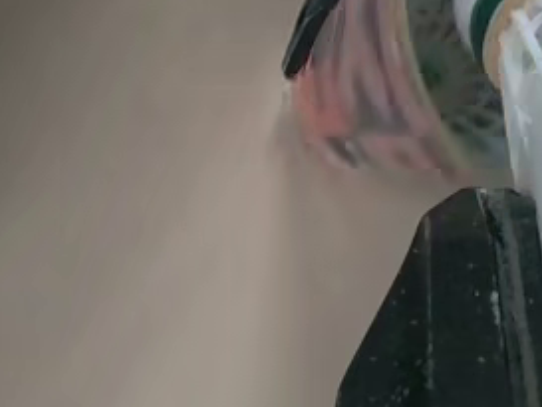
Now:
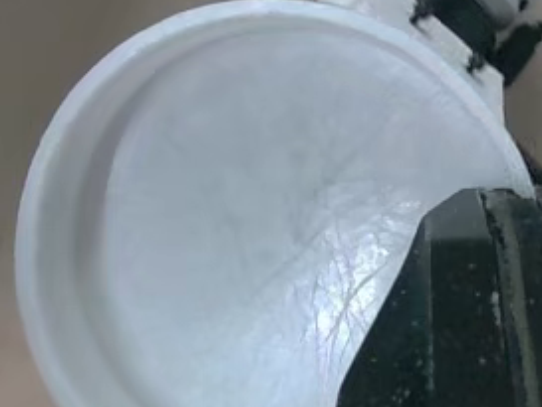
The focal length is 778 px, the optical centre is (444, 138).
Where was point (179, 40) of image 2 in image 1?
moved
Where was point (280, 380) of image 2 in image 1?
out of view
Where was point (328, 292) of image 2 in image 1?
out of view
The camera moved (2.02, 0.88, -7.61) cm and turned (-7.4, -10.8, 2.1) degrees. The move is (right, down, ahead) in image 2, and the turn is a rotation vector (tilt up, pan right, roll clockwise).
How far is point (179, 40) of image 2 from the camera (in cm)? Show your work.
Same point in image 1: it moved, so can't triangulate
Depth: about 9.6 cm
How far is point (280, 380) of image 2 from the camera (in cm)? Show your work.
Same point in image 1: out of view, so can't triangulate
Depth: about 10.7 cm
